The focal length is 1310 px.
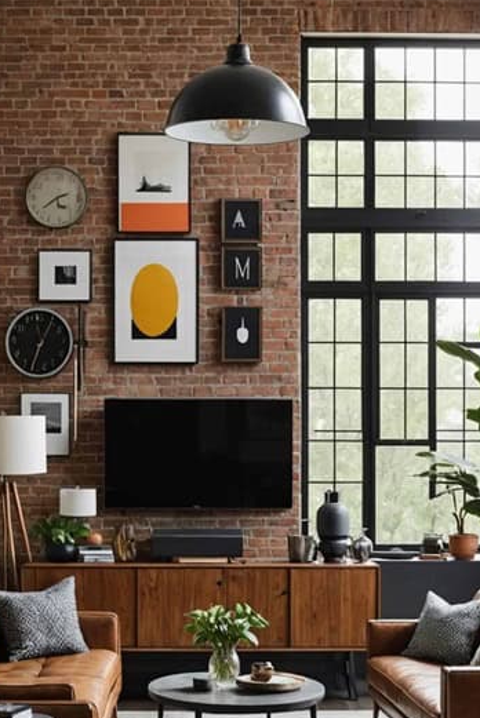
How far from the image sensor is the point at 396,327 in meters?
8.88

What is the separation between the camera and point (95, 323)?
339 inches

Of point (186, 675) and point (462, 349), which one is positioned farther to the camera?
point (462, 349)

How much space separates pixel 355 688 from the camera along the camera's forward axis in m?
8.12

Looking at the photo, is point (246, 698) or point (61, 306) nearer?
point (246, 698)

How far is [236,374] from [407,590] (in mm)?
1787

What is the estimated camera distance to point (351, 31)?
8796 millimetres

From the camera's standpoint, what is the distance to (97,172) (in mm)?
8676

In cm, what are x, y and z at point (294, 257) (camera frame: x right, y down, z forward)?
(36, -67, 866)

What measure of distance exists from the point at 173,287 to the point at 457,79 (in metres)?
2.42

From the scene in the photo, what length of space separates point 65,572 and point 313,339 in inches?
90.8

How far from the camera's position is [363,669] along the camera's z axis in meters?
8.61

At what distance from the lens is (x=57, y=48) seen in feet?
28.6

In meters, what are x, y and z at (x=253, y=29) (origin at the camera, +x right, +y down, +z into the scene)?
(0.09, -2.17, 8.71)

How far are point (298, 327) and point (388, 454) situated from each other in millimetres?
1063

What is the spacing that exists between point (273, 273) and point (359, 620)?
2.33 meters

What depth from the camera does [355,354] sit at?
29.2 feet

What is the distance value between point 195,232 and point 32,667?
3.37m

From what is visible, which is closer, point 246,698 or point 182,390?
point 246,698

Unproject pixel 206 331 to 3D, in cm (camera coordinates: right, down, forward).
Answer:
(-22, -18, 862)

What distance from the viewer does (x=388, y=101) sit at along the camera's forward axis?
352 inches
